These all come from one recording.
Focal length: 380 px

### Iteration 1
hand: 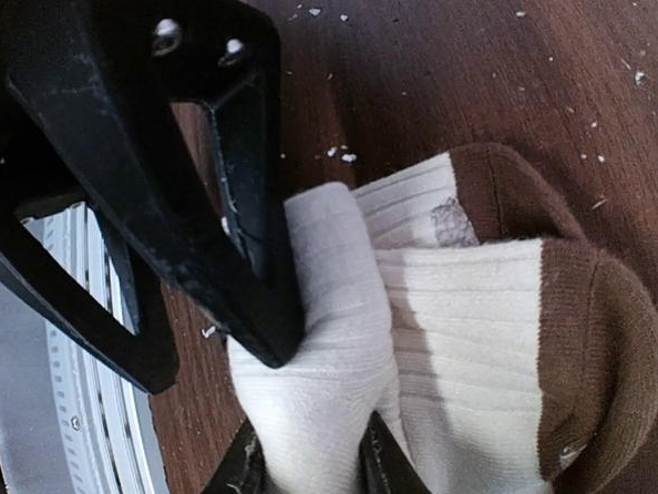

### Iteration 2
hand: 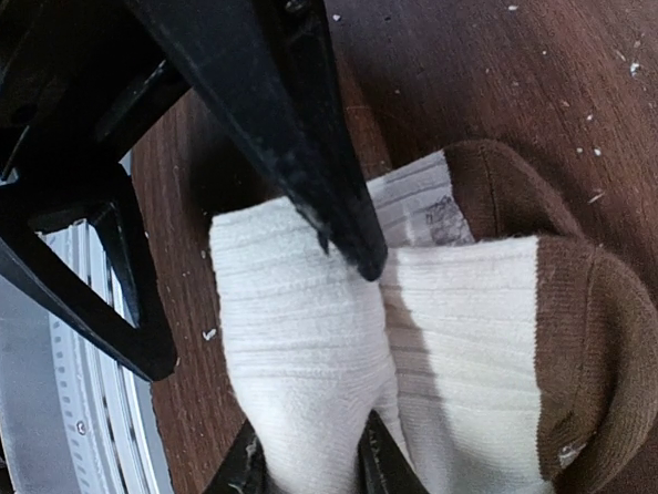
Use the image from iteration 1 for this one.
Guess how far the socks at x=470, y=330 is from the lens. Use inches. 2.9 inches
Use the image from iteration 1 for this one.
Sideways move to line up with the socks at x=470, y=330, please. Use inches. Right 1.3 inches
